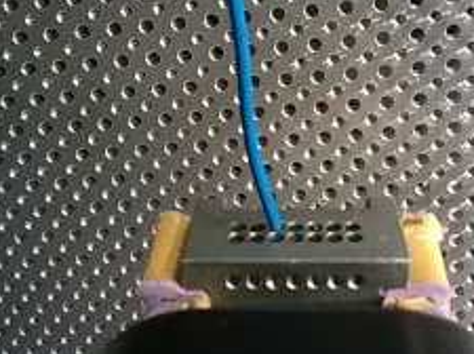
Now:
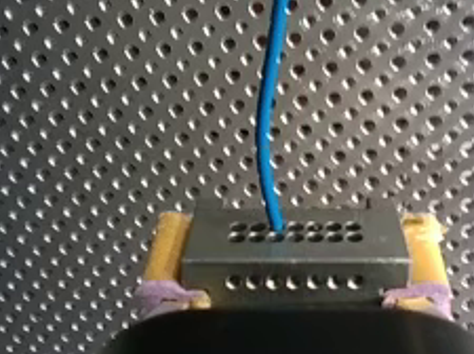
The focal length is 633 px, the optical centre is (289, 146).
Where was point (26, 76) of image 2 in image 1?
[23, 116]
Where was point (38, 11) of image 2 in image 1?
[36, 53]
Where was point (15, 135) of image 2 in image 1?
[13, 173]
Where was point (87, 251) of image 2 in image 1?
[82, 287]
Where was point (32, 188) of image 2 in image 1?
[29, 224]
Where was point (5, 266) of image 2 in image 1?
[1, 301]
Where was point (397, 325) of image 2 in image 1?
on the gripper
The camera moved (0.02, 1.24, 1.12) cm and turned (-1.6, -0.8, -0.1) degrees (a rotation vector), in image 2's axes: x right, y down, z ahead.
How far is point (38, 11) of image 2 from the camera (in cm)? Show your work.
Match in image 1: (36, 53)
Lens distortion: small
Corrected for the turn = (36, 53) rotated by (1.6, 0.8, 0.1) degrees = (45, 35)
Parallax in y = 35 - 11 = 24 px
Pixels from centre = 35 - 146 = -111 px
Depth = (focal length * move down - pixels from centre * move ahead) / parallax = (633 * 1.24 - (-111) * 1.12) / 24 = (784.92 - (-124.32)) / 24 = 909.24 / 24 = 37.9 cm
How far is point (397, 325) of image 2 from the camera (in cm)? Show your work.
Match in image 1: it moves with the camera, so can't triangulate
Depth ~ 8.2 cm
